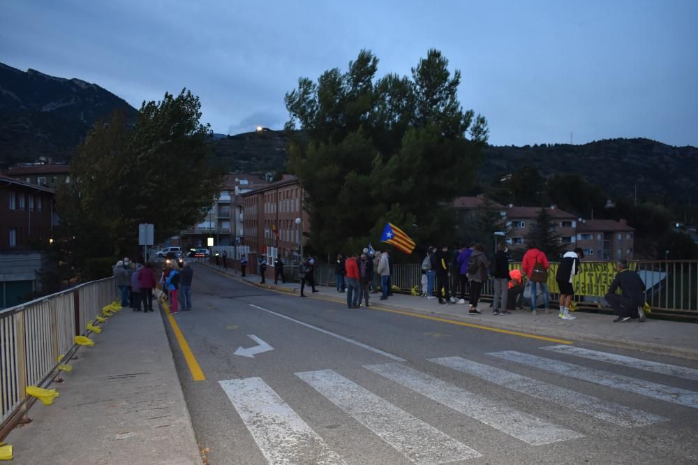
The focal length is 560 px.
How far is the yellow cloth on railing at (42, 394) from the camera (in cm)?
608.0
